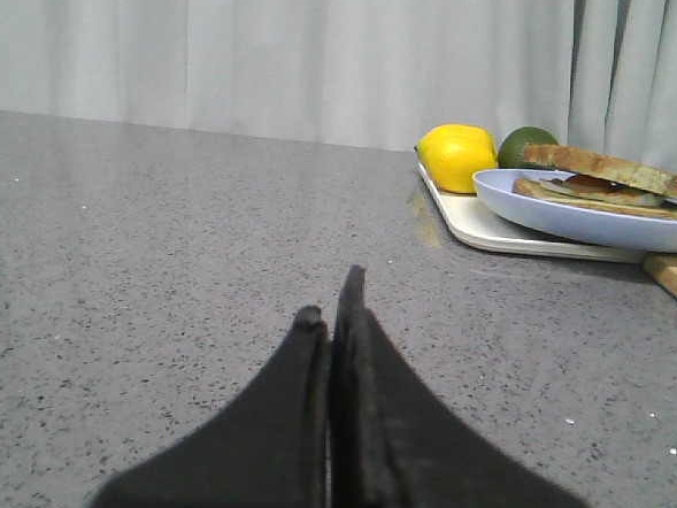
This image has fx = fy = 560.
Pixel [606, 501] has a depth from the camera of two hundred twenty-six millimetres.
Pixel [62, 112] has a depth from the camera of seven hundred seventy millimetres.
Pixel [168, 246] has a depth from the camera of four hundred ten millimetres.
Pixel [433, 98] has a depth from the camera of seven hundred fifty-four millimetres.
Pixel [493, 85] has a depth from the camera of seven hundred forty-five millimetres.
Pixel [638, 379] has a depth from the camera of three hundred four millimetres.
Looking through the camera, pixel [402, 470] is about sixty-two millimetres away.
